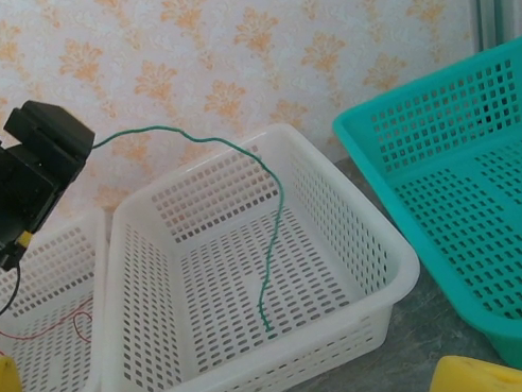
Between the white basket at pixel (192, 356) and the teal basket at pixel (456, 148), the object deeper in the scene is the teal basket.
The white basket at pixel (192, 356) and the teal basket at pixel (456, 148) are 0.406 meters apart.
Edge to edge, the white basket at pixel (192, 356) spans 0.262 meters.
